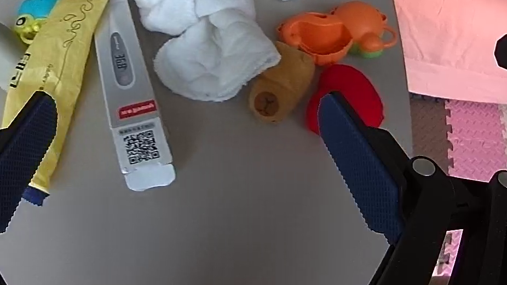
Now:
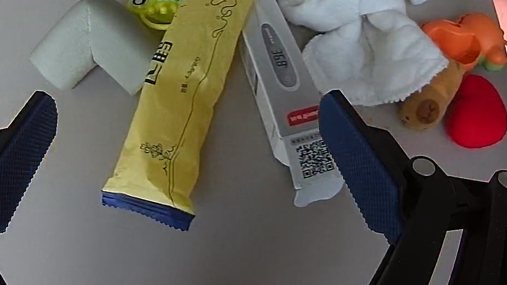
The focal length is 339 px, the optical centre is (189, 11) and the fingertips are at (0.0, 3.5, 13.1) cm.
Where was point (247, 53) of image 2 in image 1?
[97, 58]
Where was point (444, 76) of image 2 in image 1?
[284, 68]
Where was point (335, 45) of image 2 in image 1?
[182, 46]
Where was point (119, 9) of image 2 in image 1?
[2, 30]
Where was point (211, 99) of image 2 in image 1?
[67, 99]
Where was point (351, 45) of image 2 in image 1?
[196, 45]
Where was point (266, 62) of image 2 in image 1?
[108, 65]
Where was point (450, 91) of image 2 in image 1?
[296, 82]
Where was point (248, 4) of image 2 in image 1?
[96, 16]
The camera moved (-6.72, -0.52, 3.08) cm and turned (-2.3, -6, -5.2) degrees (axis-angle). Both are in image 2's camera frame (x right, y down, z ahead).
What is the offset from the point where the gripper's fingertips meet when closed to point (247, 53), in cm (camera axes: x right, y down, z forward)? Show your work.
In image 1: (97, 58)
Lens distortion: small
Without the rotation = (97, 58) rotated by (2.3, 6, 5.2) degrees = (131, 37)
Disparity in x = 131 - 247 = -116 px
Pixels from centre = 131 - 189 = -58 px
Depth = (focal length * move right - pixels from centre * move ahead) / disparity = (339 * (-6.72) - (-58) * 3.08) / (-116) = (-2278.08 - (-178.64)) / (-116) = -2099.44 / (-116) = 18.1 cm
Right of the camera = (x - centre x) * depth / focal length = (247 - 189) * 18.1 / 339 = 3.1 cm
Down from the camera = (y - centre y) * depth / focal length = (53 - 11) * 18.1 / 339 = 2.2 cm
Offset = (right, down, depth) - fingertips = (3.1, 2.2, 18.1) - (0.0, 3.5, 13.1) = (3.1, -1.3, 5.0) cm
Would the fingertips close on that exact spot? no
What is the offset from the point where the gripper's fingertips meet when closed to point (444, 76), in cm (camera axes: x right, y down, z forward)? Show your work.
In image 1: (284, 68)
Lens distortion: too large to triangulate
Estimated depth ≈ 13.7 cm
Right of the camera ≈ 13.3 cm
Down from the camera ≈ 3.4 cm
Offset = (right, down, depth) - fingertips = (13.3, 3.4, 13.7) - (0.0, 3.5, 13.1) = (13.3, -0.1, 0.6) cm
Would the fingertips close on that exact spot? no
